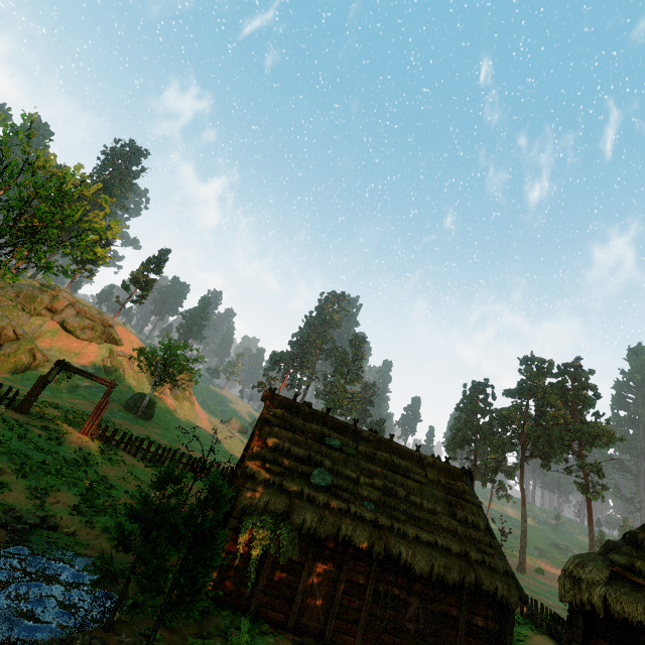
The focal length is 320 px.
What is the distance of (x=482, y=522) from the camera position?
50.8ft

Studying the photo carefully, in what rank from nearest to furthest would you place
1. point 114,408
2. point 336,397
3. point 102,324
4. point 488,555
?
point 488,555 → point 114,408 → point 102,324 → point 336,397

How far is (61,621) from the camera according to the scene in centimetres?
860

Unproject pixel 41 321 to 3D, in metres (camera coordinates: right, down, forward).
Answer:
(-38.86, -0.07, 44.66)

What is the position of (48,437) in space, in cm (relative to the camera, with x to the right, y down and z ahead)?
(-1507, 636, 1777)

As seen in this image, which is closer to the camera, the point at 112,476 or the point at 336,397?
the point at 112,476

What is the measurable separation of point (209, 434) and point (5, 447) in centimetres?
3776

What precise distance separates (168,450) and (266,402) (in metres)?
12.6

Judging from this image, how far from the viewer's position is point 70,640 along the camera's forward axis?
6777 mm

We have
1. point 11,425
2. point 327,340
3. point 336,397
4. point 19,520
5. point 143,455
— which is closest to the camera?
point 19,520

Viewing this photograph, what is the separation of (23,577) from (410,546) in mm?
12730

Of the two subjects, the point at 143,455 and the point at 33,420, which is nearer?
the point at 33,420

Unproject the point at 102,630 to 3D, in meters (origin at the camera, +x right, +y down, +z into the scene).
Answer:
(-5.06, 7.07, 7.41)

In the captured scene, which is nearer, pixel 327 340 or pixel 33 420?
pixel 33 420

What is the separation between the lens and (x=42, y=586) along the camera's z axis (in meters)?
9.36

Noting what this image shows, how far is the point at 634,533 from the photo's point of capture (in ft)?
34.3

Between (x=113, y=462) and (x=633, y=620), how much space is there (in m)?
24.1

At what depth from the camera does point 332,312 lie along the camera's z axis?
254 feet

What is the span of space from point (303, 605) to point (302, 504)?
10.6 ft

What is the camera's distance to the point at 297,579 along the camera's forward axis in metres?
11.6

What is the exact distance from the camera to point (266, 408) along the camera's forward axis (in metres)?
16.2

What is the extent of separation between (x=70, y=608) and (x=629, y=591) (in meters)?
15.7

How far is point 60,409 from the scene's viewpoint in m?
28.1
